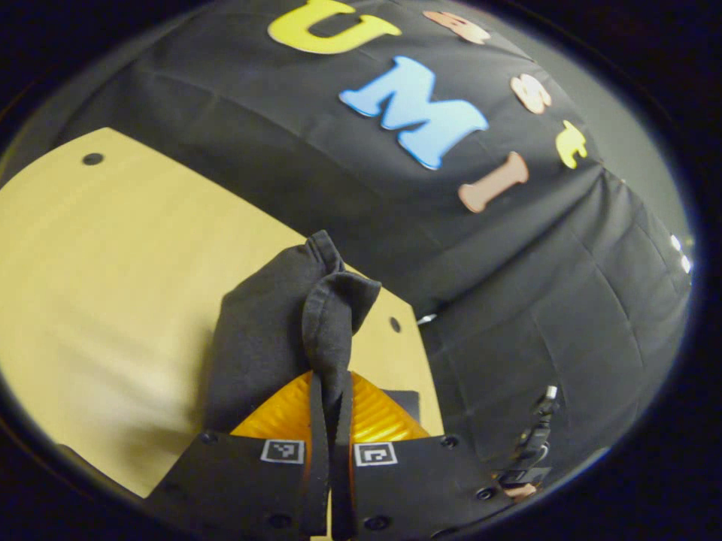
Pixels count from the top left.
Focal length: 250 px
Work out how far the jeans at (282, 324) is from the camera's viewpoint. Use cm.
15.2
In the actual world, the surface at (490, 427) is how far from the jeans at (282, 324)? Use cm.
86.1
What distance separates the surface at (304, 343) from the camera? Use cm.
14.0
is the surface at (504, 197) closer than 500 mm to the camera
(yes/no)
No.
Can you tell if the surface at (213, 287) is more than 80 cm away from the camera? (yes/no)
No.
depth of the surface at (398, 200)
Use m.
0.721
